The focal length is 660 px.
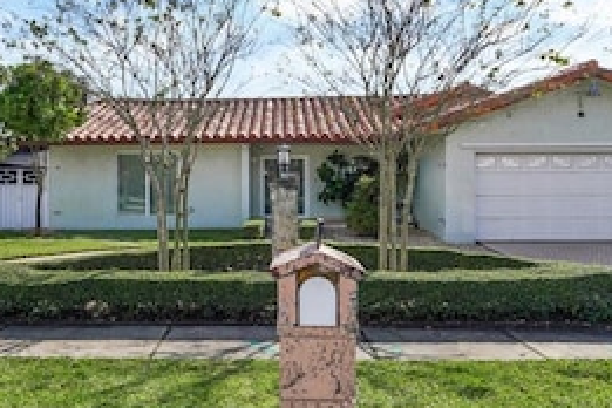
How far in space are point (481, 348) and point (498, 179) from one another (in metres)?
10.1

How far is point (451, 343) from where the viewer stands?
280 inches

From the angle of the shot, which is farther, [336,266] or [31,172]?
[31,172]

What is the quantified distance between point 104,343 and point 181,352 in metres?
0.96

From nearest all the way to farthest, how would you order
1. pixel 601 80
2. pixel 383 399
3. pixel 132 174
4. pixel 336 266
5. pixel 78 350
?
pixel 336 266 < pixel 383 399 < pixel 78 350 < pixel 601 80 < pixel 132 174

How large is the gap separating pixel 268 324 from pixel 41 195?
44.4 ft

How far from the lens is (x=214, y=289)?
25.8 feet

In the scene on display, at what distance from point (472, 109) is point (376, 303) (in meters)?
4.78

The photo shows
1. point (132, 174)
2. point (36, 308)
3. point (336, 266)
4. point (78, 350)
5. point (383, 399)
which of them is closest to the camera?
point (336, 266)

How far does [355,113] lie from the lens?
1024 cm

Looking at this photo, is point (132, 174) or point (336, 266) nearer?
point (336, 266)

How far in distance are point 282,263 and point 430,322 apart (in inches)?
194

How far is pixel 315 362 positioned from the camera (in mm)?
3382

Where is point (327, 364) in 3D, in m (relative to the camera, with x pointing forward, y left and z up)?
(3.38, -0.09, -0.80)

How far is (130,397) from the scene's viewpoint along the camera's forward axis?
16.7ft

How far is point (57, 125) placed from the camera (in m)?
16.5

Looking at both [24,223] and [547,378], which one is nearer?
[547,378]

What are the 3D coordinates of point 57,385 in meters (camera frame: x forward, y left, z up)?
(5.34, 2.06, -1.49)

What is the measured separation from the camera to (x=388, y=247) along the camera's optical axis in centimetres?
1057

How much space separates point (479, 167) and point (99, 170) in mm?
10578

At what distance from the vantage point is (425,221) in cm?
1902

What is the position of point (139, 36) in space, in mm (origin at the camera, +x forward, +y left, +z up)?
(10216, 2657, 2657)

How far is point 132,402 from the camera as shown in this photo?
498cm
